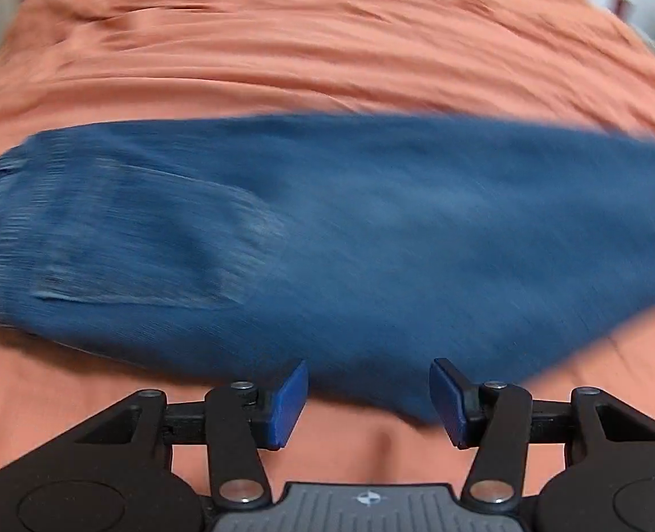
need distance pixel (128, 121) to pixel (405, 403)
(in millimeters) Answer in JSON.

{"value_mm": 309}

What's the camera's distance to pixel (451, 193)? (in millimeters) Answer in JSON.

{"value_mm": 312}

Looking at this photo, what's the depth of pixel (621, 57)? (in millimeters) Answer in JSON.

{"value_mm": 598}

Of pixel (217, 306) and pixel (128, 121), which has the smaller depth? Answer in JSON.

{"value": "pixel (217, 306)"}

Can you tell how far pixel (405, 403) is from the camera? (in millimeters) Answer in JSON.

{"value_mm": 187}

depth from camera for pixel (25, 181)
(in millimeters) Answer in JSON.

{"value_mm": 252}

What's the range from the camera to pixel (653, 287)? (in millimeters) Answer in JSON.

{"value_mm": 240}

